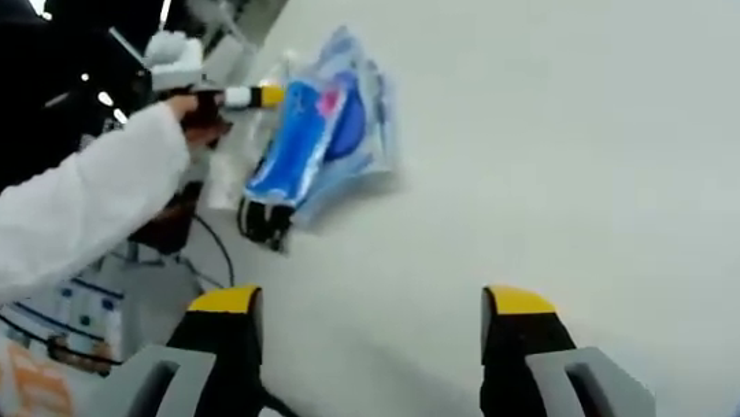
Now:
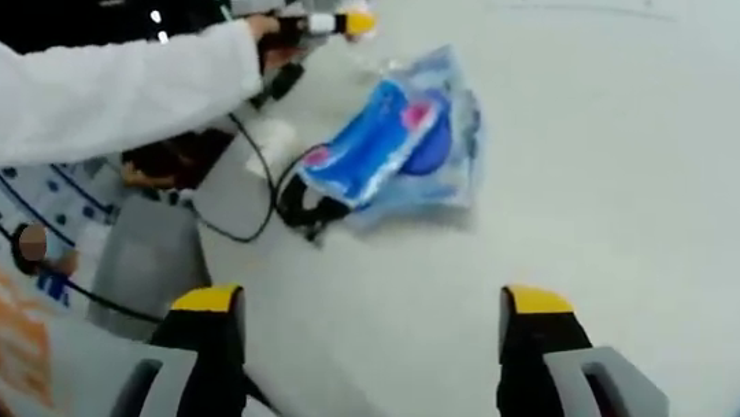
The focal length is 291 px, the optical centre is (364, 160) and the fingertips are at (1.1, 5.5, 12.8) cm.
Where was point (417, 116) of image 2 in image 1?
[331, 102]
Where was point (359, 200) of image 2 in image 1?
[298, 198]
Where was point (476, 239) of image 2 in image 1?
[407, 199]
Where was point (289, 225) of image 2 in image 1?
[259, 243]
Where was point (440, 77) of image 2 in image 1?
[346, 58]
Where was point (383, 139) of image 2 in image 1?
[305, 135]
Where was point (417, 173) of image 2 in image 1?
[342, 154]
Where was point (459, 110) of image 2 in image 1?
[366, 82]
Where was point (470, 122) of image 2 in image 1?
[377, 89]
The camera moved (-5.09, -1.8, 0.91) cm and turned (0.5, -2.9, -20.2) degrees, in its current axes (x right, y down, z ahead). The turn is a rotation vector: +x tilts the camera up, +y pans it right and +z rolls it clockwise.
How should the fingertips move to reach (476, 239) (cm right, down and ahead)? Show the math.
Same point in image 1: (407, 199)
Lens distortion: too large to triangulate
Depth: about 19.2 cm
Right of the camera: about 8.0 cm
Down from the camera: about 5.7 cm
From the fingertips = (right, down, depth) - fingertips = (8.0, 5.7, 19.2) - (1.1, 5.5, 12.8) = (6.9, 0.2, 6.4) cm
Between the fingers? no
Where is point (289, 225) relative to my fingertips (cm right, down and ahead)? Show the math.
Same point in image 1: (259, 243)
Lens distortion: too large to triangulate
Depth: about 29.3 cm
Right of the camera: about -7.8 cm
Down from the camera: about 6.9 cm
From the fingertips = (right, down, depth) - fingertips = (-7.8, 6.9, 29.3) - (1.1, 5.5, 12.8) = (-8.9, 1.4, 16.5) cm
Between the fingers? no
